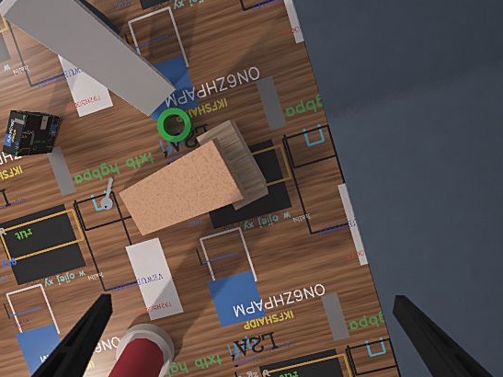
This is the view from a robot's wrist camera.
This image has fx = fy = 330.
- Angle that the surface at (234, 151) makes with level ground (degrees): 0
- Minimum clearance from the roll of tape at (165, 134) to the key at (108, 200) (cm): 10.6
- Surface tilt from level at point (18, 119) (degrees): 1
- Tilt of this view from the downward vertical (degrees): 11
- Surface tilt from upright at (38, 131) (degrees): 0
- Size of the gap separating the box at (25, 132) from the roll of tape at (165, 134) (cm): 15.8
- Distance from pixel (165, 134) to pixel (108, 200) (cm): 14.1
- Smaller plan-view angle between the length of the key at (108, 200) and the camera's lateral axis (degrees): 86
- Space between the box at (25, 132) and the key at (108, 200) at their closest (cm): 10.0
